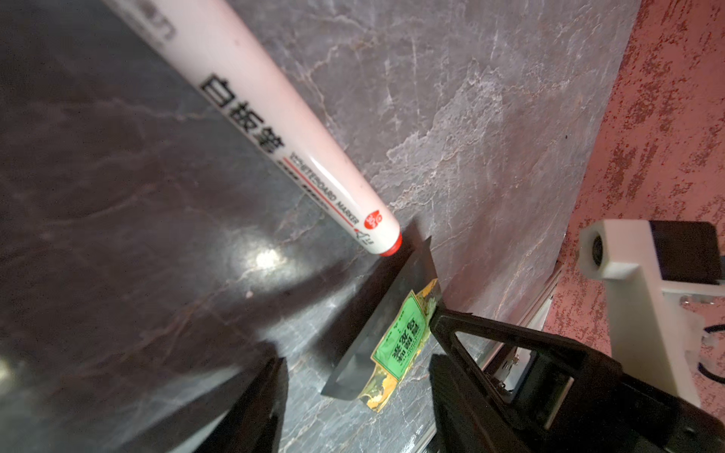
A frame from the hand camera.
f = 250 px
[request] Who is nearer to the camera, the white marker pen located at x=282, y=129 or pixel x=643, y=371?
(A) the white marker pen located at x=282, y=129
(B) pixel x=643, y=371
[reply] A
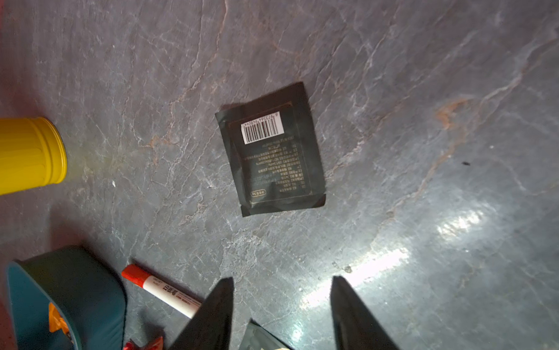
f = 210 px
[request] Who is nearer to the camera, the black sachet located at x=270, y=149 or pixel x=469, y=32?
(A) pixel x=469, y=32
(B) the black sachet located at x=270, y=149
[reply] A
